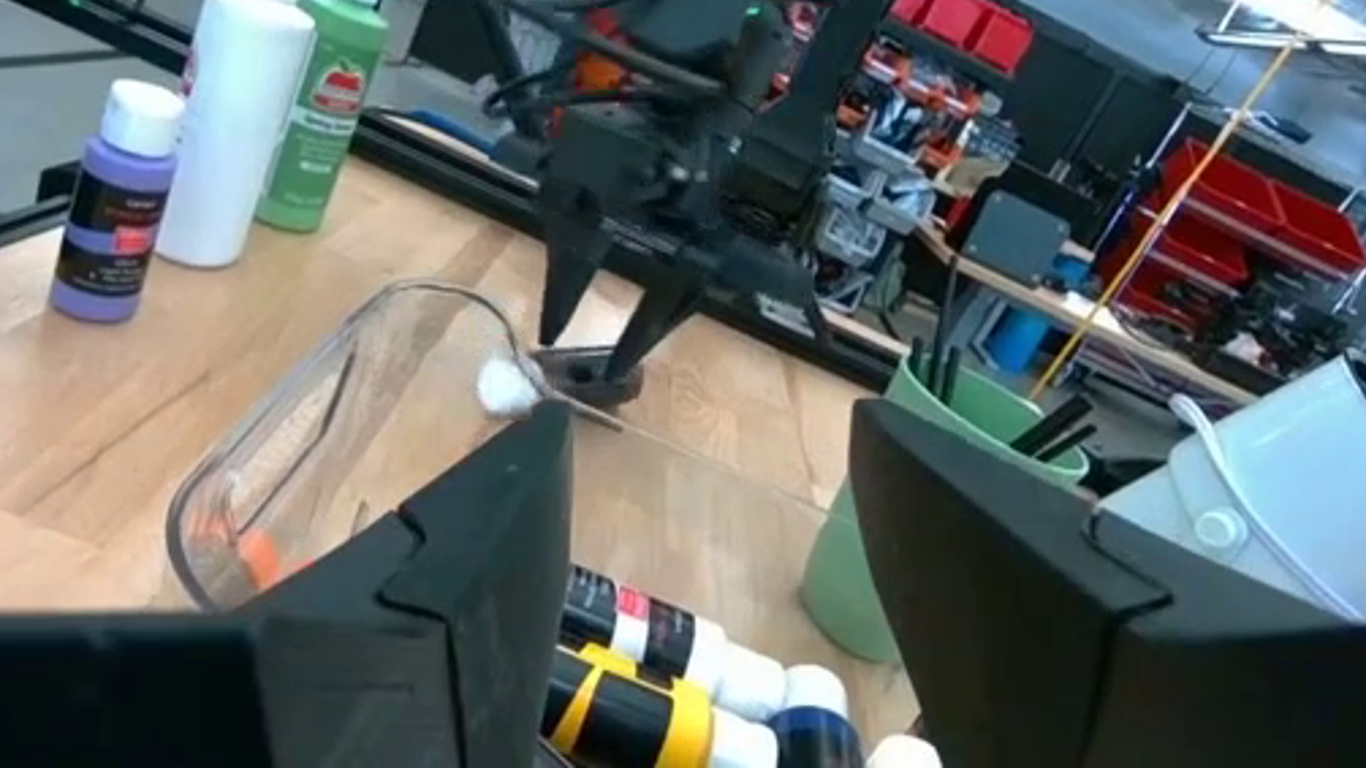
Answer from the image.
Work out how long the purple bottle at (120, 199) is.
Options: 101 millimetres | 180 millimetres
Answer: 101 millimetres
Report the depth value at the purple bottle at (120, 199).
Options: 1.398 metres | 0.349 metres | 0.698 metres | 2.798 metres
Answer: 0.349 metres
